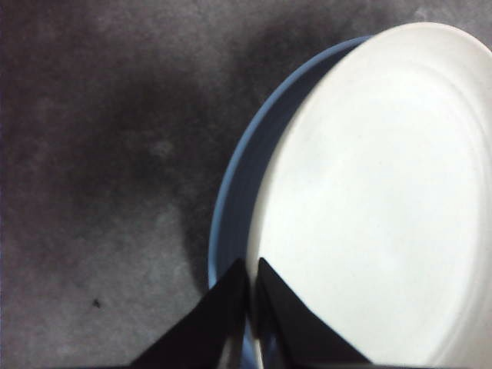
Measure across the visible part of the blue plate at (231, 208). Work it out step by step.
Real span ≈ 12.1 cm
Edges: (209, 258), (325, 50)
Span in pixels = √((325 − 209)² + (258 − 50)²) = 238 px
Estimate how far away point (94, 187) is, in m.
0.141
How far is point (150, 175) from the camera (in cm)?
15.0
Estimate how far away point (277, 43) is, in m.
0.170
